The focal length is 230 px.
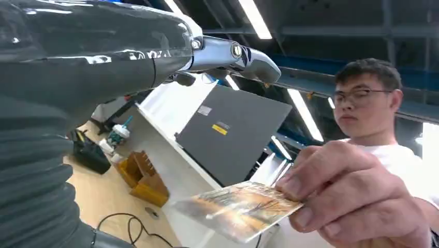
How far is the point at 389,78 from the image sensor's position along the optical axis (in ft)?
1.780
